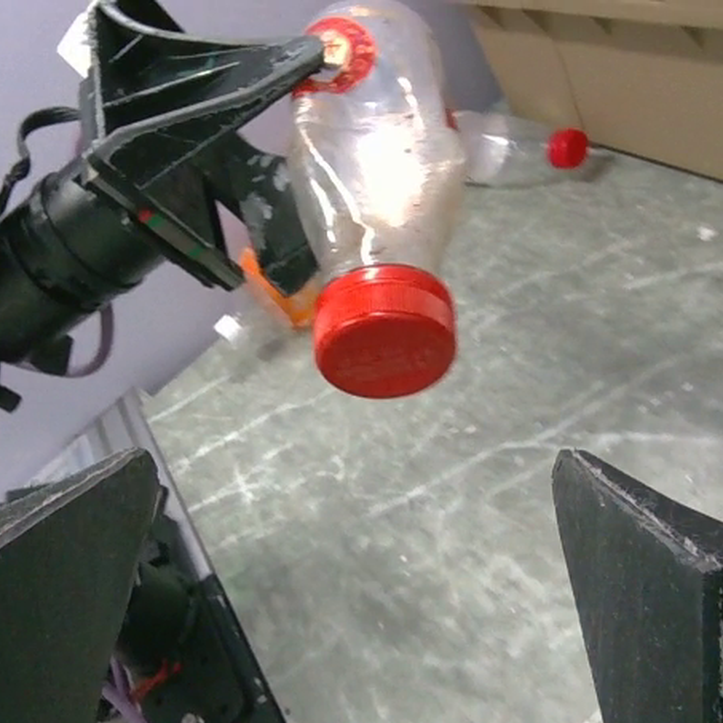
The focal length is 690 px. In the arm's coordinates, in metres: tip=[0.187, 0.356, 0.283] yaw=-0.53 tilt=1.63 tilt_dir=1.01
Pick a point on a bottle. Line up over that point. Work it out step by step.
Bottle: at (375, 152)
Where the gripper would land: below the image
Gap right in the image ≈ 0.010 m
Gap up in the image ≈ 0.108 m
Image right, in the arm's axes = (cos(yaw), sin(yaw)) = (cos(-0.53), sin(-0.53)) = (0.863, -0.506)
Image up, in the arm's axes = (-sin(yaw), cos(yaw)) = (0.506, 0.863)
Move = gap right × image right + gap up × image up = 0.010 × (0.863, -0.506) + 0.108 × (0.506, 0.863) = (0.063, 0.088) m
New position = tip + move = (0.187, 0.356) + (0.063, 0.088) = (0.250, 0.444) m
Length of the move = √(0.063² + 0.088²) = 0.108 m
Already lined up (within 0.02 m)? 0.108 ≥ 0.02, so no
